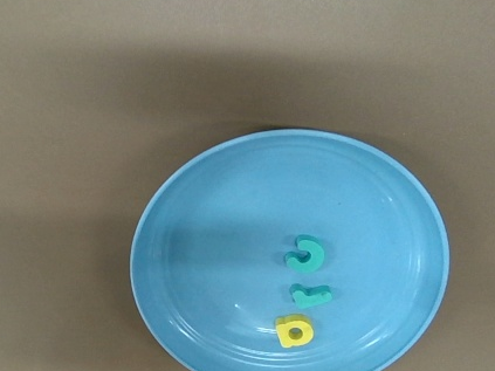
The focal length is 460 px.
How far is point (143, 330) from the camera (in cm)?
34.5
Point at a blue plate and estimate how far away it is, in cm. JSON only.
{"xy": [212, 277], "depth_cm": 31.4}
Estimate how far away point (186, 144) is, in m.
0.277
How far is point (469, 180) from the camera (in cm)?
27.1
